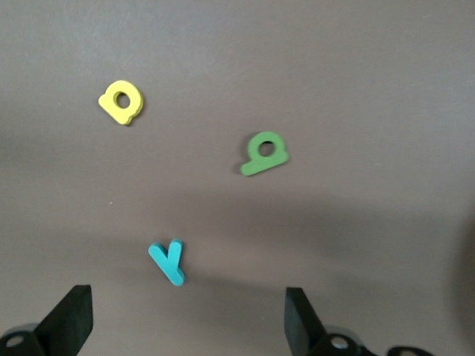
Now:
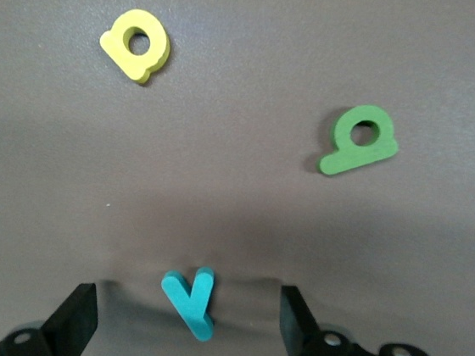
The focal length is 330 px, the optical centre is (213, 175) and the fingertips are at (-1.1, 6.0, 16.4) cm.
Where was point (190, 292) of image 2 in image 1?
[167, 255]
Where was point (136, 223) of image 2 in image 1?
[130, 213]
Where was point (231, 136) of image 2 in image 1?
[186, 154]
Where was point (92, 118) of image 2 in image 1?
[96, 148]
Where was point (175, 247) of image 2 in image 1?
[155, 226]
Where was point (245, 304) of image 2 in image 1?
[203, 260]
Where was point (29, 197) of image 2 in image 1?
[57, 200]
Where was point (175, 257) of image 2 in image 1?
[156, 233]
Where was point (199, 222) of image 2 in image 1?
[170, 210]
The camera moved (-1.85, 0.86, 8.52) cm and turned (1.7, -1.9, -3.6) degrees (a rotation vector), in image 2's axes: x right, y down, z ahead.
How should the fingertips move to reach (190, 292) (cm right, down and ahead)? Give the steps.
In image 1: (167, 255)
Lens distortion: small
With the camera's turn undone = (167, 255) rotated by (-1.7, 1.9, 3.6) degrees = (173, 262)
Parallax in y = 262 - 292 = -30 px
Pixels from centre = 262 - 175 = 87 px
Depth = (focal length * move down - pixels from centre * move ahead) / parallax = (330 * 0.86 - 87 * 8.52) / (-30) = (283.8 - 741.24) / (-30) = -457.44 / (-30) = 15.2 cm
Right of the camera = (x - centre x) * depth / focal length = (190 - 213) * 15.2 / 330 = -1.1 cm
Down from the camera = (y - centre y) * depth / focal length = (292 - 175) * 15.2 / 330 = 5.4 cm
Offset = (right, down, depth) - fingertips = (-1.1, 5.4, 15.2) - (-1.1, 6.0, 16.4) = (0.0, -0.6, -1.2) cm
If I closed now, would that point be between the fingertips? yes
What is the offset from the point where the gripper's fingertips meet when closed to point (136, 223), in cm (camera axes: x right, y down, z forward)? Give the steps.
In image 1: (130, 213)
Lens distortion: small
With the camera's turn undone = (130, 213) rotated by (-1.7, 1.9, 3.6) degrees = (139, 218)
Parallax in y = 218 - 223 = -5 px, too small to triangulate
Depth by eye ~ 15.2 cm
Right of the camera = (x - centre x) * depth / focal length = (136 - 213) * 15.2 / 330 = -3.5 cm
Down from the camera = (y - centre y) * depth / focal length = (223 - 175) * 15.2 / 330 = 2.2 cm
Offset = (right, down, depth) - fingertips = (-3.5, 2.2, 15.2) - (-1.1, 6.0, 16.4) = (-2.4, -3.8, -1.2) cm
If I closed now, would that point be between the fingertips? no
